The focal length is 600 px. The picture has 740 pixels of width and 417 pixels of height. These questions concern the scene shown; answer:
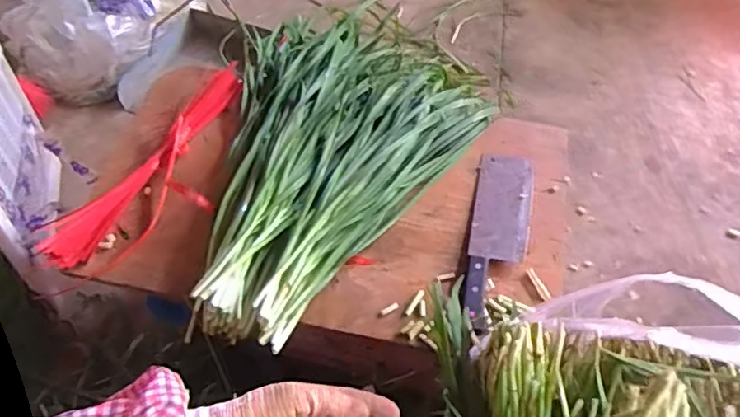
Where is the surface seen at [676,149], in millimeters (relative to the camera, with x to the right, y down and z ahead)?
(654, -126, 1272)

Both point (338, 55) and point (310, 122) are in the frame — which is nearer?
point (310, 122)

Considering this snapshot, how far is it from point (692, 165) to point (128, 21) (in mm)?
1232

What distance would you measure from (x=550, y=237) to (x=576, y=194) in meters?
0.461

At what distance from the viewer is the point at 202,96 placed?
34.56 inches

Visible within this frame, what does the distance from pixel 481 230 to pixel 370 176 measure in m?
0.158

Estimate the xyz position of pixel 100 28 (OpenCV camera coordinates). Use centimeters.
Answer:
(-56.8, -38.0, 125.8)

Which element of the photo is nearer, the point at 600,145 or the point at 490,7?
the point at 600,145

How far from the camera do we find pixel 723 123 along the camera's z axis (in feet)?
4.310

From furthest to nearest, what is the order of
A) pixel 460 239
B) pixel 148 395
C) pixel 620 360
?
pixel 460 239, pixel 620 360, pixel 148 395

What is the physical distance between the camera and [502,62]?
4.640 ft

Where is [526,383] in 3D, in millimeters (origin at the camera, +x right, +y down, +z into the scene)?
(144, 161, 549)

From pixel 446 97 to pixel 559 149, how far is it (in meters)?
0.178

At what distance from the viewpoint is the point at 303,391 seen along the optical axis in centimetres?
42.8

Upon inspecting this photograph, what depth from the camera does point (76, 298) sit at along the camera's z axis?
41.03 inches

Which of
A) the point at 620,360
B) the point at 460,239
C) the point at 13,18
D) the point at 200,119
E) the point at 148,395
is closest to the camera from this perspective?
the point at 148,395

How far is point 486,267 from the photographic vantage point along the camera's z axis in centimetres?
71.8

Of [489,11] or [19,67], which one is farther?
[489,11]

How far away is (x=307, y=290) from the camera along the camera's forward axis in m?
0.668

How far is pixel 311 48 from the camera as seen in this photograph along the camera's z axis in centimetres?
91.0

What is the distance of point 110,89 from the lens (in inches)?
52.22

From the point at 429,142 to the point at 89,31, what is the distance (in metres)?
0.861

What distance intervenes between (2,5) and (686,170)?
171.5 cm
